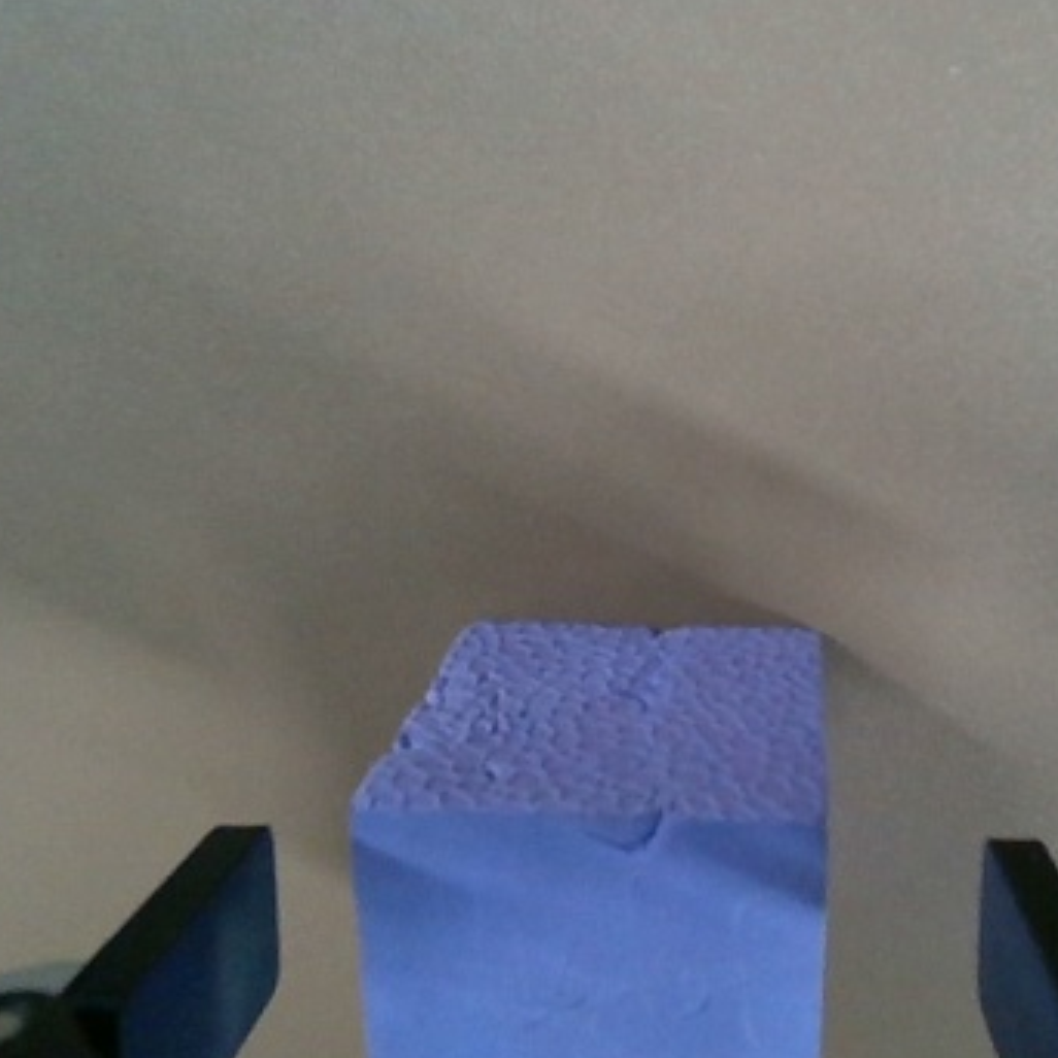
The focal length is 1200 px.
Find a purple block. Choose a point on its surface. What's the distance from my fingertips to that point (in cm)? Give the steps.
Where the fingertips would meet: pixel (630, 896), depth ≈ 16.4 cm
Purple block: pixel (595, 929), depth ≈ 14.9 cm
Forward = object depth - fingertip depth = 14.9 - 16.4 = -1.5 cm
Right of the fingertips ≈ -0.3 cm
Down from the fingertips ≈ -0.2 cm
Distance = √(forward² + right² + down²) = √((-1.5)² + (-0.3)² + (-0.2)²) = 1.5 cm
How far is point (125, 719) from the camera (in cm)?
21.3
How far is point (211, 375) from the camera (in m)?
0.19
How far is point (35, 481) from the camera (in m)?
0.20
